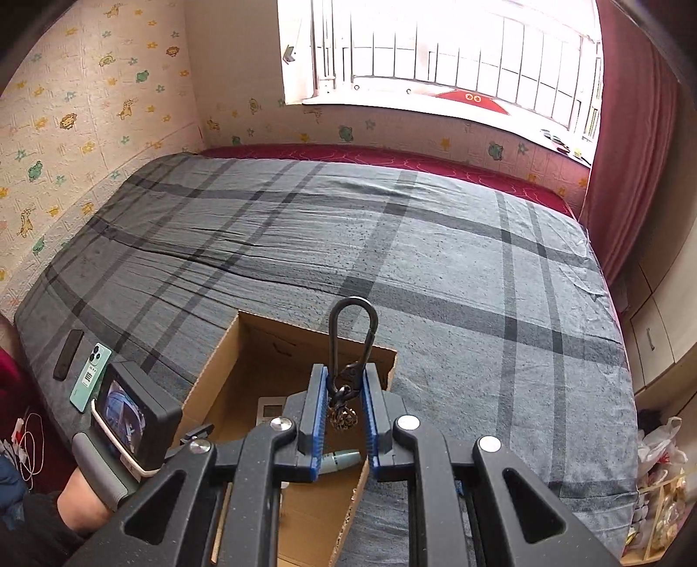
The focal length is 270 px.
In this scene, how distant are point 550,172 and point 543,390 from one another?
1.06 meters

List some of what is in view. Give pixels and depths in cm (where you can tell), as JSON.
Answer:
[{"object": "open brown cardboard box", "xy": [227, 349], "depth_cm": 31.9}, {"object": "grey plaid bed", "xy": [479, 271], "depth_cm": 52.2}, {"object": "little brassy charm", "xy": [343, 417], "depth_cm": 11.6}, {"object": "black metal carabiner keyring", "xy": [350, 344]}]

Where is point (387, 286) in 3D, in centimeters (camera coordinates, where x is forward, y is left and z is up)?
(50.3, -8.4, 3.2)

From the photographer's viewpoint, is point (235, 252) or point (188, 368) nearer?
point (188, 368)

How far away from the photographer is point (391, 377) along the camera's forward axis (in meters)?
0.27

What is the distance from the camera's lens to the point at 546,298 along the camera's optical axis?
1.528ft

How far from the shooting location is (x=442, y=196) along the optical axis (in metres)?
0.70

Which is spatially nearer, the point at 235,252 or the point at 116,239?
the point at 235,252

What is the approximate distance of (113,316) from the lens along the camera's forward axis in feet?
1.54

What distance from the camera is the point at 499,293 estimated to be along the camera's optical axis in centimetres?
48.1

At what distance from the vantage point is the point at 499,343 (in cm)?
41.0

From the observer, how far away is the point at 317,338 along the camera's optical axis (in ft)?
1.05

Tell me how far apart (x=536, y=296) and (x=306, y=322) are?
0.48 m

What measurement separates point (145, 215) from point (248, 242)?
55.2cm

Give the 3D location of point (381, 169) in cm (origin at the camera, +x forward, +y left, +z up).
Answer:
(80.3, -12.4, 44.0)

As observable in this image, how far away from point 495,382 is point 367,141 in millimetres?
1147

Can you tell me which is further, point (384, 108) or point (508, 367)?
point (384, 108)

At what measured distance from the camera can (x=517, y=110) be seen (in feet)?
3.45
